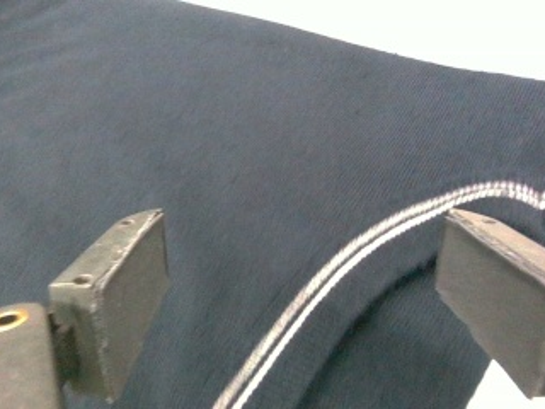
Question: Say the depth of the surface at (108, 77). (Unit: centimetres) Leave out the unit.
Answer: 26

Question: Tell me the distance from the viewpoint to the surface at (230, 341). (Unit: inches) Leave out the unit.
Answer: 5

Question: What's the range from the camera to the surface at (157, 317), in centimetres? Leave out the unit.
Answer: 14

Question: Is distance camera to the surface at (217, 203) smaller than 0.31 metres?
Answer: Yes

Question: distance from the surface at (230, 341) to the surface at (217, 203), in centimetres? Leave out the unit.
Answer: 7

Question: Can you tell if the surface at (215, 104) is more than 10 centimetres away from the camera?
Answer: Yes

